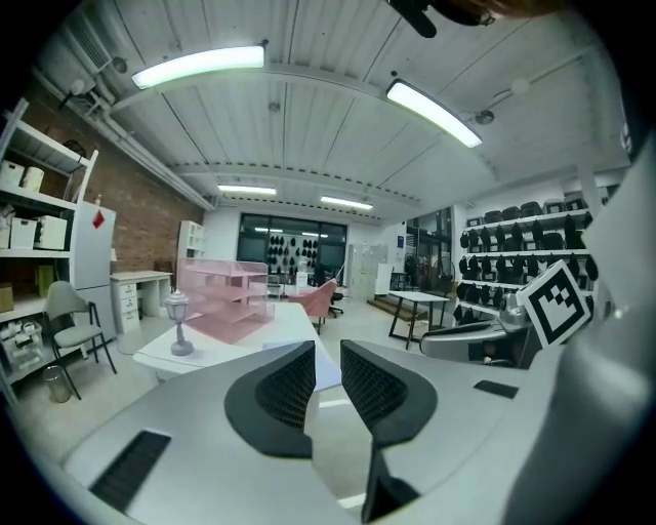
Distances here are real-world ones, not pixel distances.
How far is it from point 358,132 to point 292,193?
2.496m

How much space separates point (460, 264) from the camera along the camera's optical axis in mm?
2038

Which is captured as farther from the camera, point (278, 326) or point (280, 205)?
point (280, 205)

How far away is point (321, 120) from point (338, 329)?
315.5 cm

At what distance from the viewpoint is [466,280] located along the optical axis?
197.2cm

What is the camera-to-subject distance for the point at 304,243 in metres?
4.656

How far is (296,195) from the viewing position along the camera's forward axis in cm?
396.6

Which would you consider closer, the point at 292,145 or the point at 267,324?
the point at 267,324

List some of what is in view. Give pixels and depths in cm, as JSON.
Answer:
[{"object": "organizer", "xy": [221, 298], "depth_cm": 46.4}]

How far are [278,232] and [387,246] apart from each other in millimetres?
3633

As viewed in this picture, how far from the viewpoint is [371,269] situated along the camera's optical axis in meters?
4.809

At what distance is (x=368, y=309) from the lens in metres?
4.013

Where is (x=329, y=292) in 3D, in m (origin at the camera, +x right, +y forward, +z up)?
(0.061, 2.387, -0.448)

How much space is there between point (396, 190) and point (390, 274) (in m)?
2.753

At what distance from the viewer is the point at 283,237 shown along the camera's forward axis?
4.514 metres

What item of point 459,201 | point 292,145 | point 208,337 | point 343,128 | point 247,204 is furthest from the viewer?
point 247,204

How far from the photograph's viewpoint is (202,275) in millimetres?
486

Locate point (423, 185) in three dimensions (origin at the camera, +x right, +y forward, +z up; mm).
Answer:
(2071, 2751, 1669)
